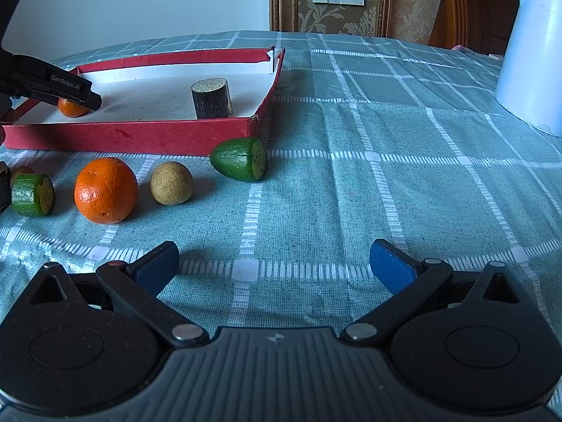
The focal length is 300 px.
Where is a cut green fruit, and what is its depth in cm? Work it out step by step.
Location: (239, 159)
Opposite edges: (210, 162), (267, 158)
Size in pixels = √((267 - 210)² + (162 - 158)²) = 57 px
True size ≈ 4.0 cm
Depth = focal length · true size / size in pixels = 300 · 4.0 / 57 = 21.1 cm
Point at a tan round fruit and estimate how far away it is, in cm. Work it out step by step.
Location: (171, 183)
Opposite edges: (167, 161), (175, 205)
Size in pixels = √((175 - 167)² + (205 - 161)²) = 45 px
True size ≈ 2.8 cm
Depth = focal length · true size / size in pixels = 300 · 2.8 / 45 = 18.7 cm
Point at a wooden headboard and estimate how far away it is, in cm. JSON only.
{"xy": [472, 8], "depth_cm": 81.2}
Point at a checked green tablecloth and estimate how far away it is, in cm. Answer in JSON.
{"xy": [397, 187], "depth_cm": 20.2}
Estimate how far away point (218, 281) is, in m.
0.143
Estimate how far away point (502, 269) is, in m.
0.070
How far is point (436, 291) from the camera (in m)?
0.070
